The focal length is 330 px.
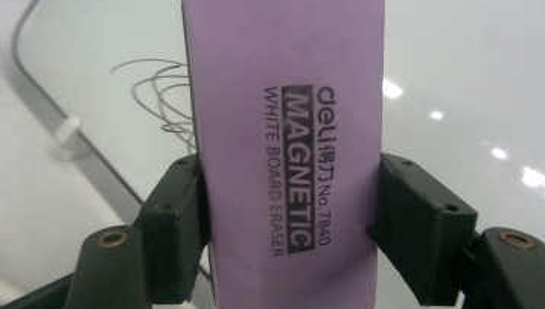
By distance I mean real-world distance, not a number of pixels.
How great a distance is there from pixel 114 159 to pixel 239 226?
0.162 m

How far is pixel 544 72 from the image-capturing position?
152 millimetres

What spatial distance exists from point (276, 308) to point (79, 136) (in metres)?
0.204

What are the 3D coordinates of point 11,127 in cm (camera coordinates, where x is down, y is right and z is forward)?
(-2.1, -20.4, 24.9)

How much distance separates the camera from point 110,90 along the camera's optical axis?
22.6 centimetres

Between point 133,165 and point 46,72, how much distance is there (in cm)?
11.7

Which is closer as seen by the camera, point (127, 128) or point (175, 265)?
point (175, 265)

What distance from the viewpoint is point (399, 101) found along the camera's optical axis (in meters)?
0.167

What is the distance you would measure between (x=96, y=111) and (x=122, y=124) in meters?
0.026

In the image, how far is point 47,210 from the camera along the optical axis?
21.1 cm

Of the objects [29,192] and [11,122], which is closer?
[29,192]

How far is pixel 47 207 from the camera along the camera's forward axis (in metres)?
0.212

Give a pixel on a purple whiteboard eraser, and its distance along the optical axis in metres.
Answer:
[285,152], 0.084 metres

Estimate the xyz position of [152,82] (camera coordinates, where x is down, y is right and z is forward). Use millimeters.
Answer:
(-47, -79, 215)

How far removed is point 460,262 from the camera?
0.073 meters

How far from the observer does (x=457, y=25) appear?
16.4cm

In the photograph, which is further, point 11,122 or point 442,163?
point 11,122

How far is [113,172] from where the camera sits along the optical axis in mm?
215
